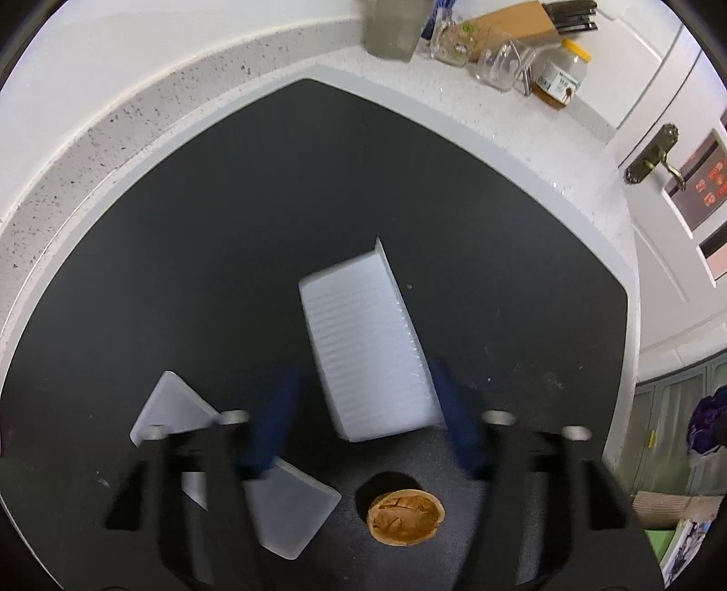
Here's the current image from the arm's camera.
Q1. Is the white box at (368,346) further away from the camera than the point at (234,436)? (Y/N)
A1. Y

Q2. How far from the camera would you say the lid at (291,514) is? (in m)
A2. 0.099 meters

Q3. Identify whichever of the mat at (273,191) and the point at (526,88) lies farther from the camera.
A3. the point at (526,88)

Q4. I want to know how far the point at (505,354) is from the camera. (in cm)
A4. 15.5 centimeters

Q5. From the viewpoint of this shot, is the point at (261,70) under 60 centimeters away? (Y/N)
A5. Y

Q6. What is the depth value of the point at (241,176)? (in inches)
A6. 7.0 inches

